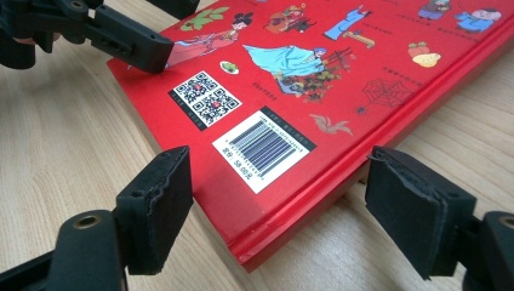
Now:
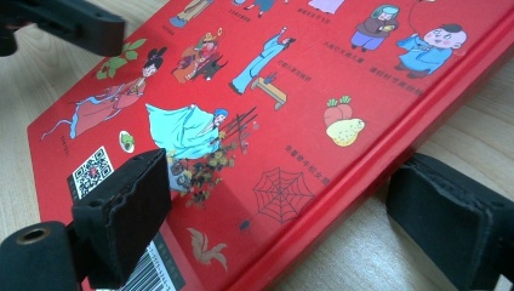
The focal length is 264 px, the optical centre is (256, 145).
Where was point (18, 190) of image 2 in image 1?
[72, 171]
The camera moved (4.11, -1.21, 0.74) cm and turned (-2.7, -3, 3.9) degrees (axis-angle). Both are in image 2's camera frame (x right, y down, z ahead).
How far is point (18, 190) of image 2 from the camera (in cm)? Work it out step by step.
Match in image 1: (72, 171)
Lens distortion: small
With the camera's turn undone = (72, 171) rotated by (2.7, 3, -3.9) degrees = (94, 169)
Parallax in x = 94 - 18 = 76 px
Pixels from centre = 94 - 256 = -162 px
Depth = (focal length * move right - pixels from centre * move ahead) / parallax = (264 * 4.11 - (-162) * 0.74) / 76 = (1085.04 - (-119.88)) / 76 = 1204.92 / 76 = 15.9 cm
